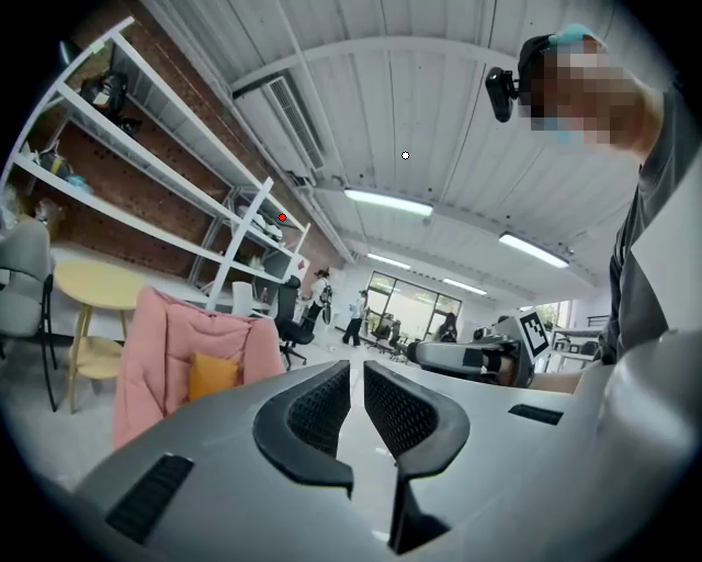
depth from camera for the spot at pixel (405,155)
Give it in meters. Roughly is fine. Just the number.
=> 1.6
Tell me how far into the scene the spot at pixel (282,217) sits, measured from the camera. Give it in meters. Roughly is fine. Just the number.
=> 2.2
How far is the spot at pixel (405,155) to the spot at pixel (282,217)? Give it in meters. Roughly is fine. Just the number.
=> 1.8
